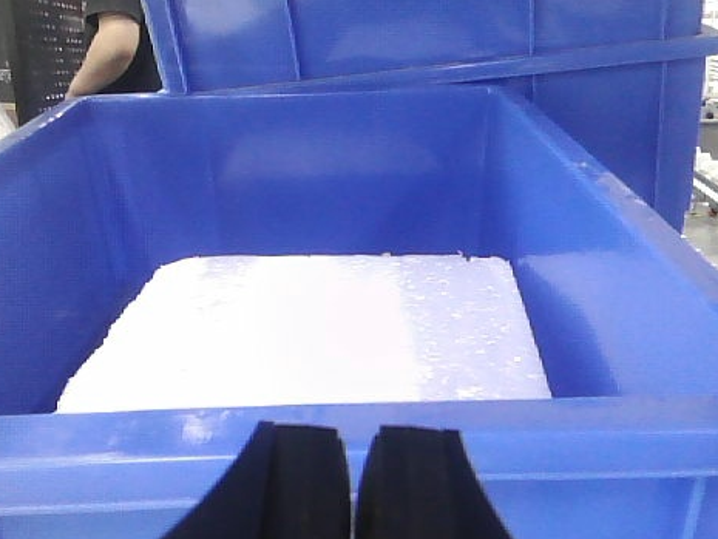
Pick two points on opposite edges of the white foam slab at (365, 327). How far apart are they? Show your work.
Real size: about 24.3 cm
Edges: (108, 336), (529, 322)
Apparent size = sqrt((529 - 108)^2 + (336 - 322)^2) = 421 px
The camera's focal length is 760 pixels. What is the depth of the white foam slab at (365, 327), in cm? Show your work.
Distance from the camera = focal length * real size / apparent size = 760 * 24.3 / 421 = 43.9 cm
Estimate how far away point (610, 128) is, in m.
0.644
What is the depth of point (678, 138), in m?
0.641
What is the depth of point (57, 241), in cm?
53.9
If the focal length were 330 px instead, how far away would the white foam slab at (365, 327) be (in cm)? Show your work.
Distance from the camera = focal length * real size / apparent size = 330 * 24.3 / 421 = 19.0 cm
